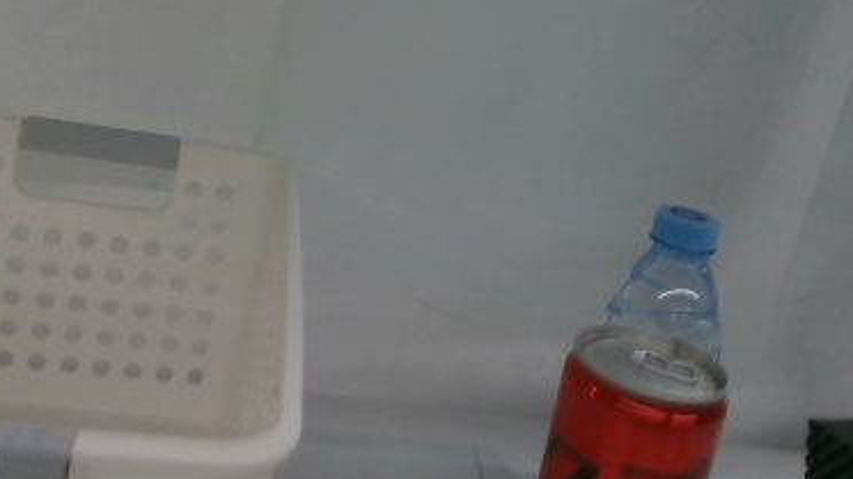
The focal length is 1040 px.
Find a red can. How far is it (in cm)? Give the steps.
Position in the image: (640, 399)
Edge pixels: (554, 420), (711, 455)
Apparent size = √((711 - 554)² + (455 - 420)²) = 161 px
Real size ≈ 5.9 cm
Depth = focal length × real size / apparent size = 1040 × 5.9 / 161 = 38.1 cm
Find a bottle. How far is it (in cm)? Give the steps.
Position in the image: (666, 299)
Edge pixels: (663, 331), (703, 215)
Apparent size = √((703 - 663)² + (331 - 215)²) = 123 px
Real size ≈ 5.0 cm
Depth = focal length × real size / apparent size = 1040 × 5.0 / 123 = 42.3 cm
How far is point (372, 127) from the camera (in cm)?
53.9
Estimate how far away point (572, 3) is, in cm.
53.0
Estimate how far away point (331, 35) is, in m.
0.518
